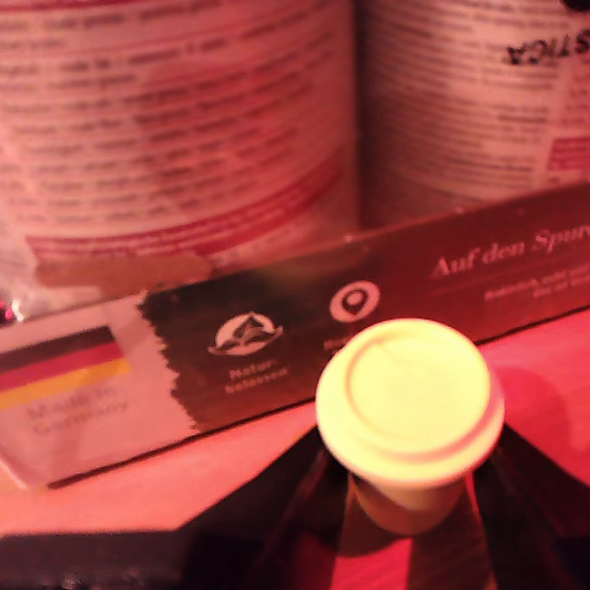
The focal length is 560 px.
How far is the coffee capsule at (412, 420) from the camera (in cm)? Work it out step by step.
True size ≈ 3.0 cm
Edge pixels: (341, 461), (492, 375)
Size in the image = √((492 − 341)² + (461 − 375)²) = 174 px
Distance from the camera = focal length × true size / size in the image = 560 × 3.0 / 174 = 9.7 cm
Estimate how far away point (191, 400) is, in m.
0.136
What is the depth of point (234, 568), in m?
0.067
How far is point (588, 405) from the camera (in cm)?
15.8
